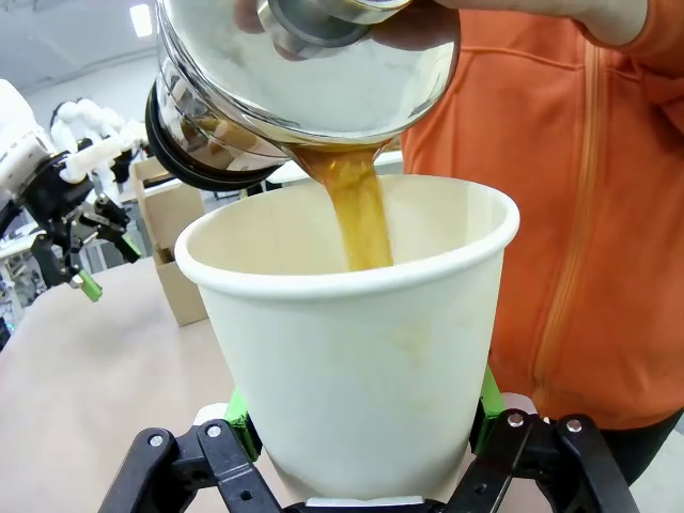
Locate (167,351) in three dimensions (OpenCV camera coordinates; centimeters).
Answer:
(-21.6, 10.5, 44.3)

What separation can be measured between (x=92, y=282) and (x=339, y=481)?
41.6 centimetres

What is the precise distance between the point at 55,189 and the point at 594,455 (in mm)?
498

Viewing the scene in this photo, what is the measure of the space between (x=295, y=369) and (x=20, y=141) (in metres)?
0.473

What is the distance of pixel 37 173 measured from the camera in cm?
34.3

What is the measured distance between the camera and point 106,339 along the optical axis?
48.2 cm

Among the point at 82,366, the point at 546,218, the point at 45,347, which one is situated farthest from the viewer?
the point at 45,347

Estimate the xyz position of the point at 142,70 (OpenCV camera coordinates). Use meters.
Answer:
(-2.848, -2.809, 4.569)

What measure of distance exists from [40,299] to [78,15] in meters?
3.378

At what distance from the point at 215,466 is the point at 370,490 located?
40 mm

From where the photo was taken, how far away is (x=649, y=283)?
19.9 centimetres

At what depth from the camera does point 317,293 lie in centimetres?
6.2

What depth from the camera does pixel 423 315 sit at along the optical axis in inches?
2.66

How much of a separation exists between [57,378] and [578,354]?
1.877 ft

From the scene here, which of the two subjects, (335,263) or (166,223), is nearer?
(335,263)

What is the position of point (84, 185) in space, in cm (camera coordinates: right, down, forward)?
(-30.7, -9.7, 38.8)

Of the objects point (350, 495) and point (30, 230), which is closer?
point (350, 495)

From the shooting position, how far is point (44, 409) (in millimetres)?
340

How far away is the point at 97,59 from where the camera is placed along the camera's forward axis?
4.006 meters

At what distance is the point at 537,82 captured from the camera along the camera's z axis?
0.707 feet

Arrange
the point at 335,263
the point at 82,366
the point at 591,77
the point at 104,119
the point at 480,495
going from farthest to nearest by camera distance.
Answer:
the point at 104,119 > the point at 82,366 > the point at 591,77 > the point at 335,263 > the point at 480,495

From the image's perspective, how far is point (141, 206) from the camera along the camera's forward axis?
49.1 cm

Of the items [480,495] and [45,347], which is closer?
[480,495]
